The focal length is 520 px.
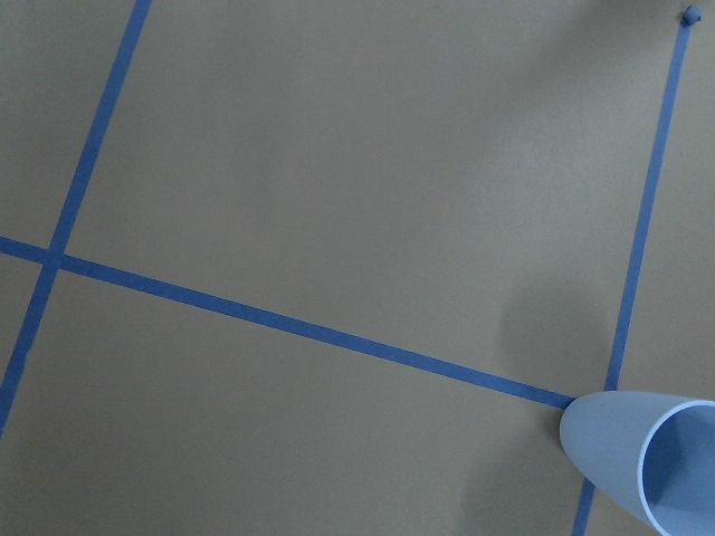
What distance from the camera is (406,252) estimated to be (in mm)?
371

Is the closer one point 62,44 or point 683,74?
point 62,44

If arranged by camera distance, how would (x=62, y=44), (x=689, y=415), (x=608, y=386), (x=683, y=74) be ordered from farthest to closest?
(x=683, y=74)
(x=608, y=386)
(x=62, y=44)
(x=689, y=415)

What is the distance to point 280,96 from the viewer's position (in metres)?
0.367

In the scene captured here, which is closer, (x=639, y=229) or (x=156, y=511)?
(x=156, y=511)

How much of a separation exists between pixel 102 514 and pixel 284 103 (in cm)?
29.8

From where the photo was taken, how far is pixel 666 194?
0.404 metres

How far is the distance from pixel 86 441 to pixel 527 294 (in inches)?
12.47

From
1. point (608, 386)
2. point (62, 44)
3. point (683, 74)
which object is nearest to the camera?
point (62, 44)

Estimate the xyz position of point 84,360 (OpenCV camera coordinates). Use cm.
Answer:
(-17.7, 5.8, 33.6)

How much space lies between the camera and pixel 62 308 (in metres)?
0.337

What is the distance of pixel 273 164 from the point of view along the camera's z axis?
1.189ft

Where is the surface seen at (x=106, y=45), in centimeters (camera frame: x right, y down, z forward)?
(-17.1, -15.4, 35.2)

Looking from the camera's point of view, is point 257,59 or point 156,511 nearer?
point 156,511

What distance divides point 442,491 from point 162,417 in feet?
0.648

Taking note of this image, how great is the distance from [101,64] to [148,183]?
0.088 meters

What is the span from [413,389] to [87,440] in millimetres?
217

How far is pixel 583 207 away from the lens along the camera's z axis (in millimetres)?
393

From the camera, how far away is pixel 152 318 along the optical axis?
344mm

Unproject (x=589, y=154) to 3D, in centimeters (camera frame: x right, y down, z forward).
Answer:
(17.7, -8.9, 39.7)

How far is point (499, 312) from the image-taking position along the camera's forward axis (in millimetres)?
378

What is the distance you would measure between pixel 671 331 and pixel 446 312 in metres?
0.179

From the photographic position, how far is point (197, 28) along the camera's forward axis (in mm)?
362
